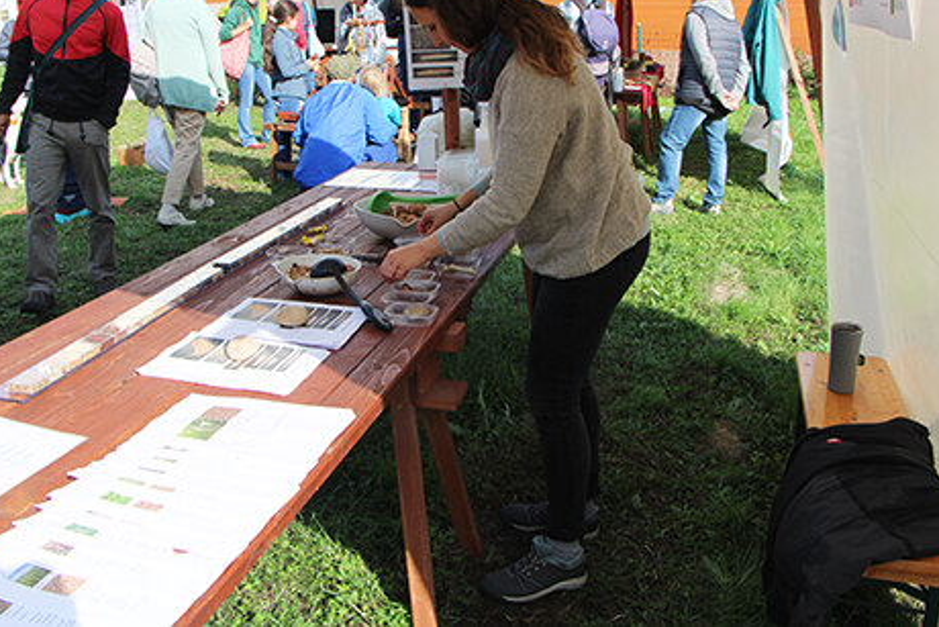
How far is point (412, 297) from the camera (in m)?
2.105
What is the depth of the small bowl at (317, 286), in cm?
221.7
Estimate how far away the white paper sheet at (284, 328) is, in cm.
193.0
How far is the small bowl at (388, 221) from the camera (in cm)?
249.8
